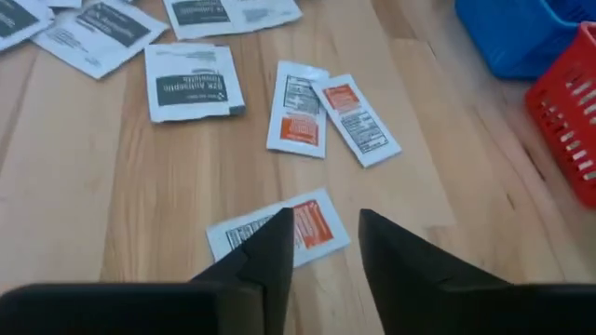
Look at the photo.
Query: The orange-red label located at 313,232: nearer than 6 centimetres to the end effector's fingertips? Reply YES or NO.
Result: YES
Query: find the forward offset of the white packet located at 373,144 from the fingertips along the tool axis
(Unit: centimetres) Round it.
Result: About 8 centimetres along the axis.
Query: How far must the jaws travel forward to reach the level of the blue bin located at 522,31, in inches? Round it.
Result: About 5 inches along the axis.
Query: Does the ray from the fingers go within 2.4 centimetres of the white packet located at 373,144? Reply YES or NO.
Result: NO
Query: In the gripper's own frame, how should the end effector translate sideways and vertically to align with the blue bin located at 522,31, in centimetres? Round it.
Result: Go 14 centimetres to the right and 7 centimetres up.
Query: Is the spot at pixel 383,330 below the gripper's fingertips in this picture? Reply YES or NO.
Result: YES.
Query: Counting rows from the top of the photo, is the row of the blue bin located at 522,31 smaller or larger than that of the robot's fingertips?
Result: The row number is smaller for the blue bin located at 522,31.
